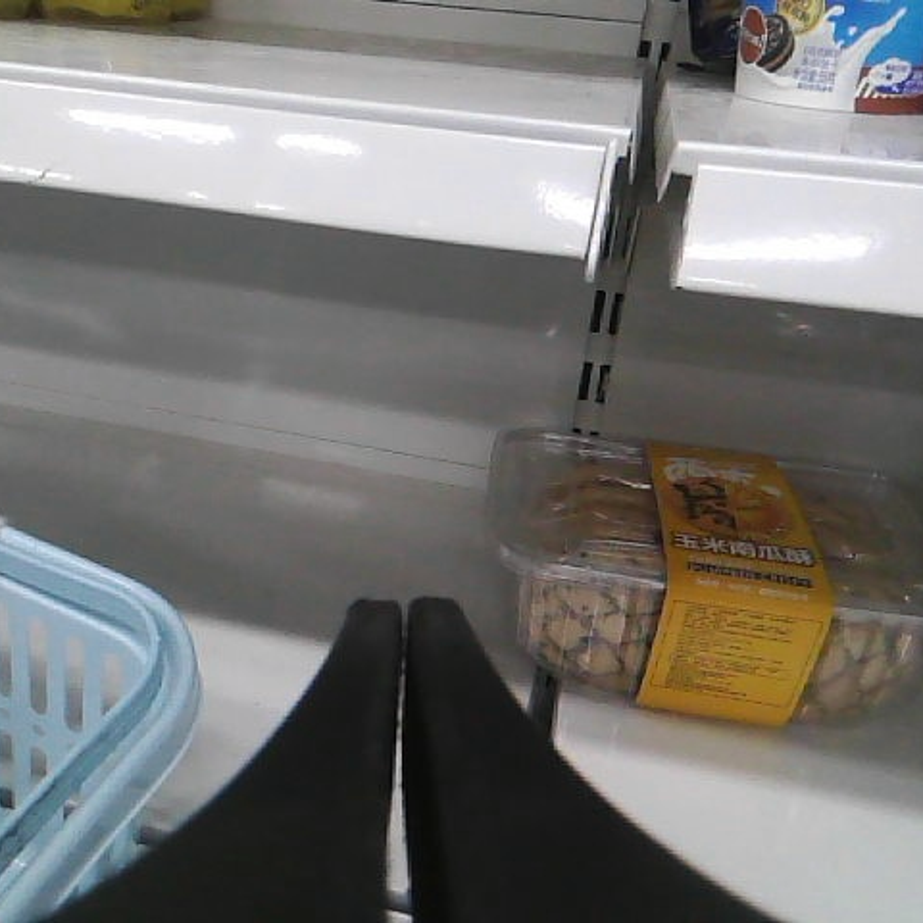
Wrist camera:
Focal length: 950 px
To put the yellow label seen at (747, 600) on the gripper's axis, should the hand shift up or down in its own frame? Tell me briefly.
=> It's down in the gripper's frame.
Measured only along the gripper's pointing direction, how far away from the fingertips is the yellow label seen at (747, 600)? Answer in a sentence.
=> In the gripper's forward direction, the gap from the tips to the yellow label seen at (747, 600) measures 0.275 m.
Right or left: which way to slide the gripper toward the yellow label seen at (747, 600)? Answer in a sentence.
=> To grasp the yellow label seen at (747, 600), the jaws have to slide right.
